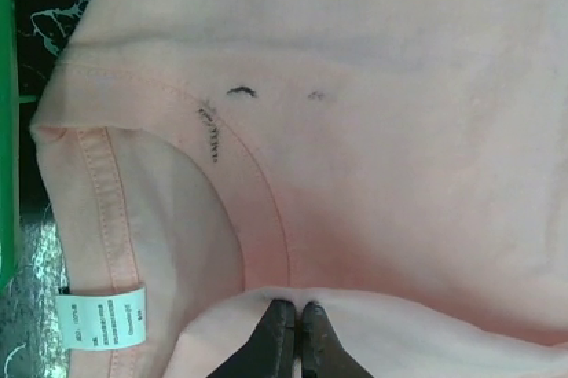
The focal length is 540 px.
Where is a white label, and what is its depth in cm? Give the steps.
Pixel: (95, 322)
Edge pixels: (59, 324), (144, 317)
Span in pixels = sqrt((144 - 59)^2 + (324 - 317)^2) = 85 px
Real span ≈ 3.4 cm
Depth = focal length * real span / span in pixels = 540 * 3.4 / 85 = 21.6 cm
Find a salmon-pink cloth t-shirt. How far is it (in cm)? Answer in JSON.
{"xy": [457, 129], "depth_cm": 24.8}
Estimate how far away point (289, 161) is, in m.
0.231
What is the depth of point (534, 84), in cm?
25.2
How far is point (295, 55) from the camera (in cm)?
21.9
